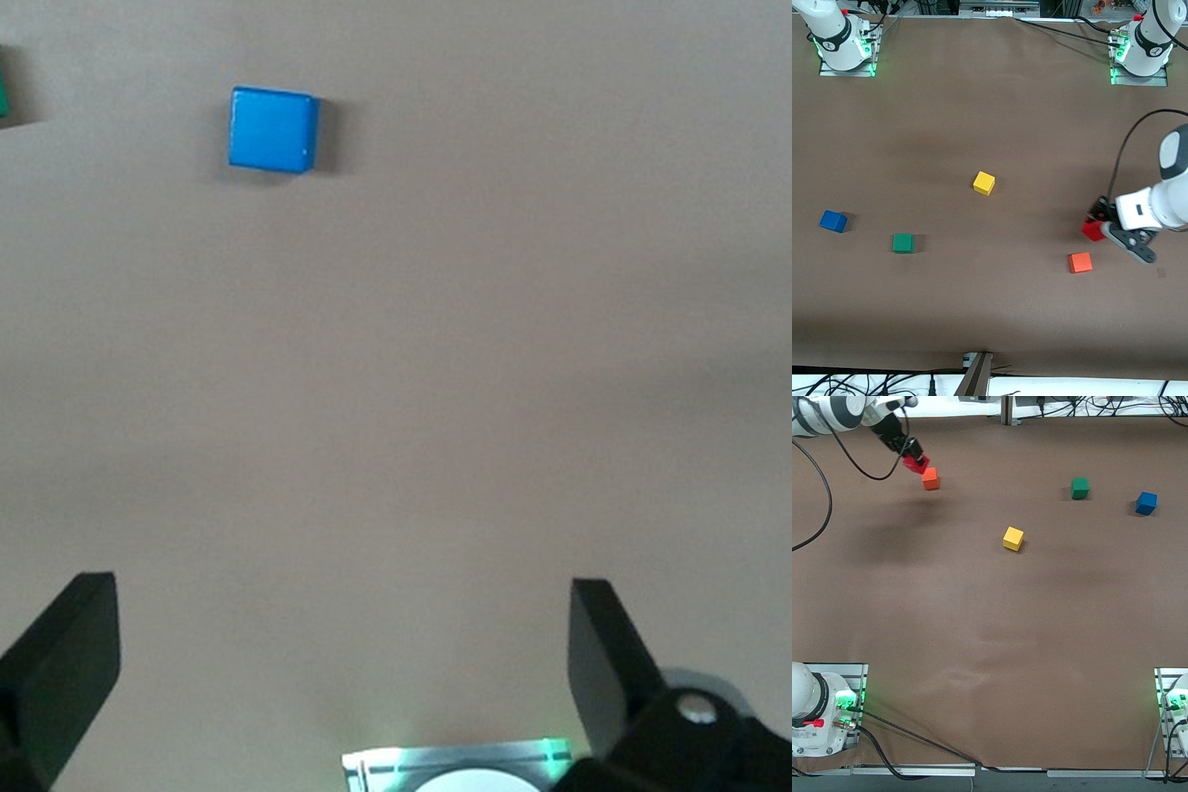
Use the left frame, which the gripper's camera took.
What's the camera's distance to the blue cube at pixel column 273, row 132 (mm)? 488 mm
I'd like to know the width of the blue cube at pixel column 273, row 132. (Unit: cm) 5.5 cm
